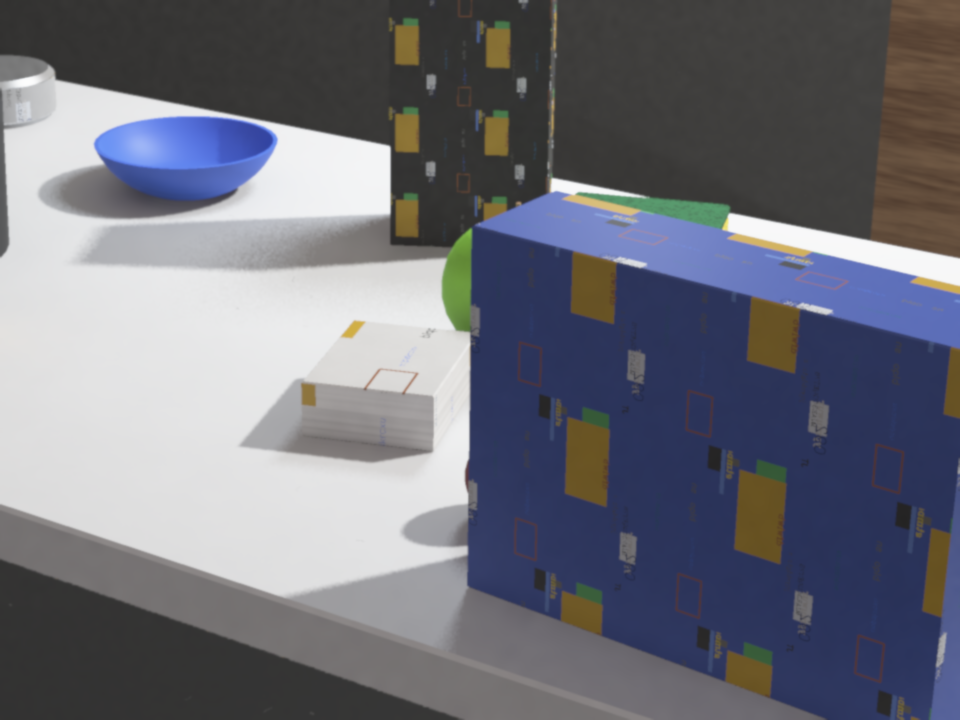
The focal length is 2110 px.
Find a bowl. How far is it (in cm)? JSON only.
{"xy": [186, 150], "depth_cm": 145.4}
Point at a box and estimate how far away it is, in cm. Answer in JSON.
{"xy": [388, 386], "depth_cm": 103.8}
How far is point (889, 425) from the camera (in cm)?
76.1
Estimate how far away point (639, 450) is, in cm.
83.3
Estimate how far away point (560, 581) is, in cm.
88.0
